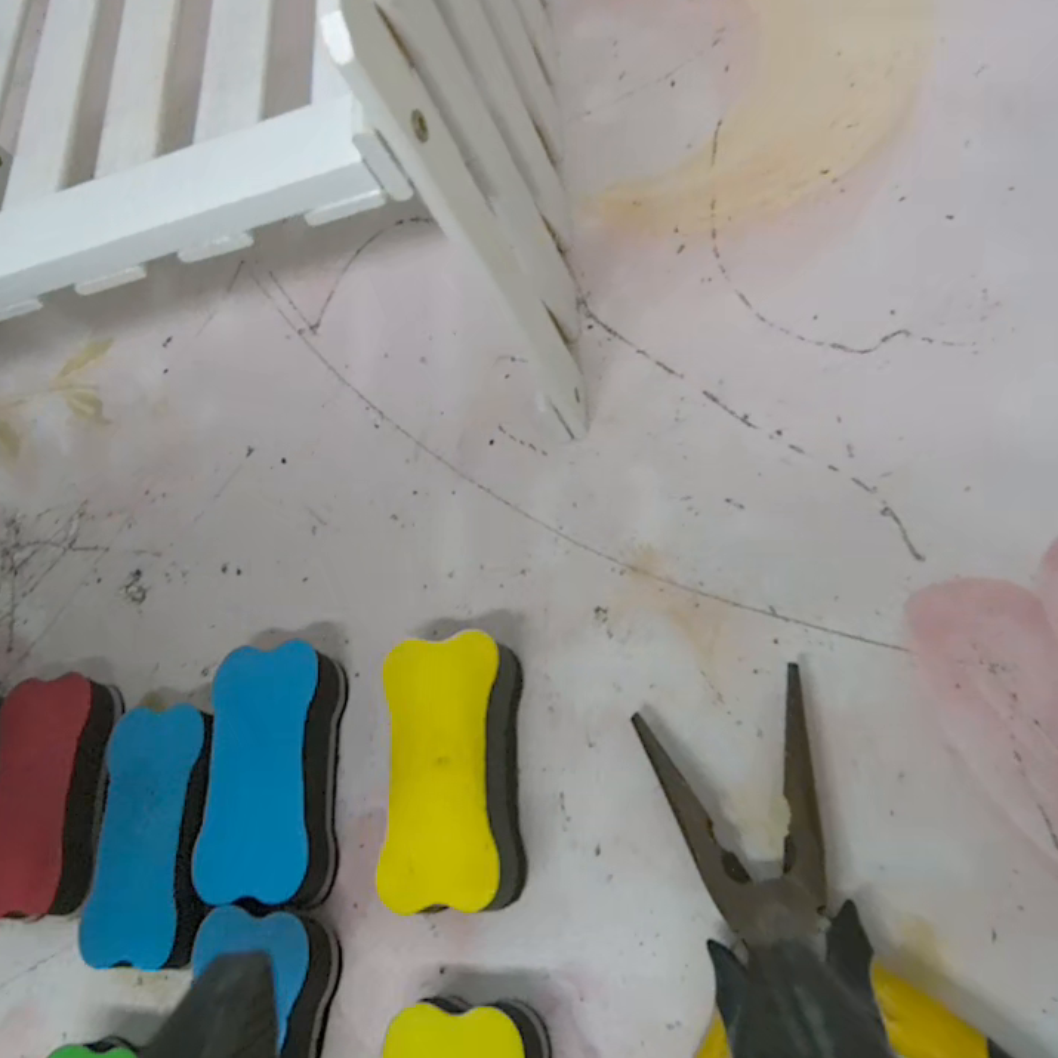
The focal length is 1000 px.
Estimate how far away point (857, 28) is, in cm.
35.3
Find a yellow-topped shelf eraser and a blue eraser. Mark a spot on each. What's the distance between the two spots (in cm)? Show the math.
Yellow-topped shelf eraser: at (446, 682), depth ≈ 28.8 cm
Blue eraser: at (141, 904), depth ≈ 29.7 cm
Offset across the image ≈ 11.2 cm
Depth offset = 29.7 − 28.8 = 0.9 cm
Distance = √(offset across the image² + depth offset²) = √(11.2² + 0.9²) = 11.2 cm
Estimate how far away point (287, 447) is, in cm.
37.1
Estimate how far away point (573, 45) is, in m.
0.399
